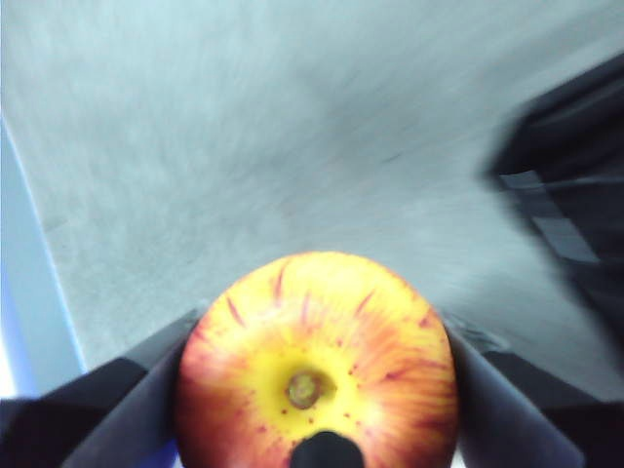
Measured from the camera, the apple at [318, 360] is 3.6 inches away.
The vector from pixel [38, 427] to the apple at [318, 360] has a length of 1.9 inches.
Measured from the camera, pixel [36, 440] is 2.4 inches away.
Comparing pixel [248, 208] and pixel [215, 387], the smaller distance from the camera belongs to pixel [215, 387].
Pixel [326, 104] is farther from the camera than pixel [38, 427] by 10.0 inches.
